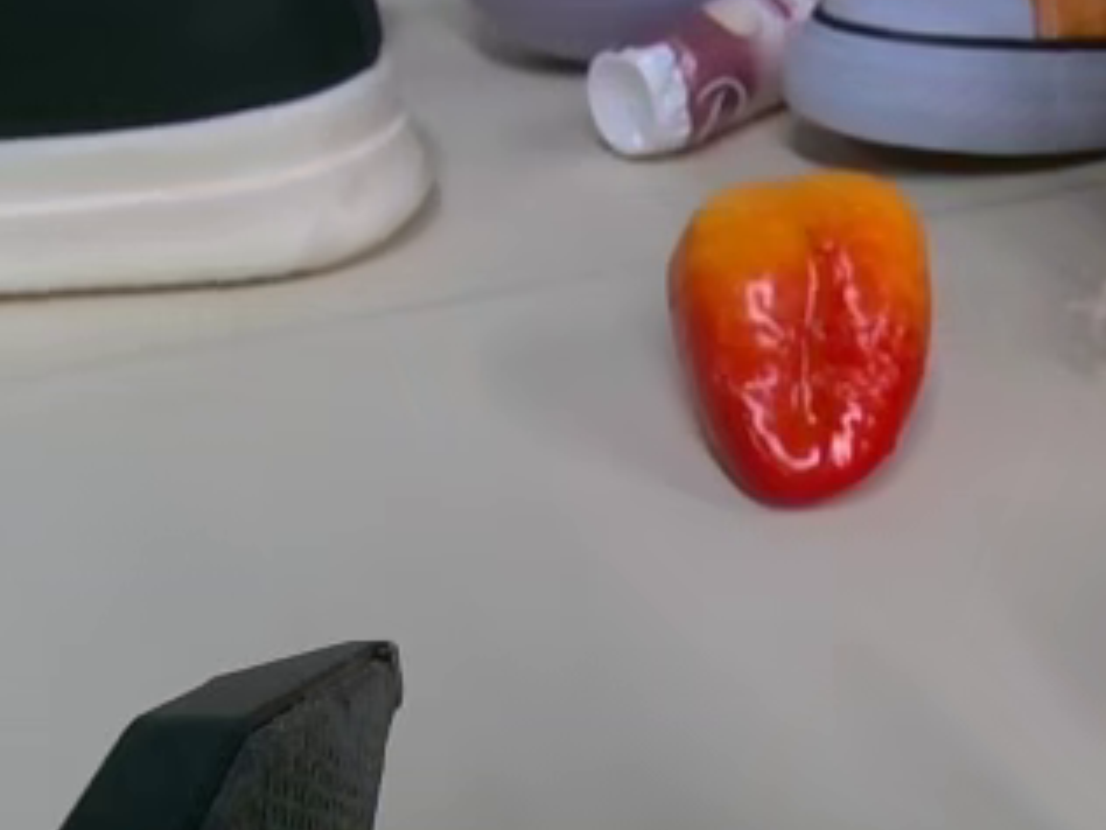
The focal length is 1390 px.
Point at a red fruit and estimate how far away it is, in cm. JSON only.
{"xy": [803, 274], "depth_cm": 25.8}
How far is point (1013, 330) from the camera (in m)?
0.312
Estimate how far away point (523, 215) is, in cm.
38.3
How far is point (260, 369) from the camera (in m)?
0.318
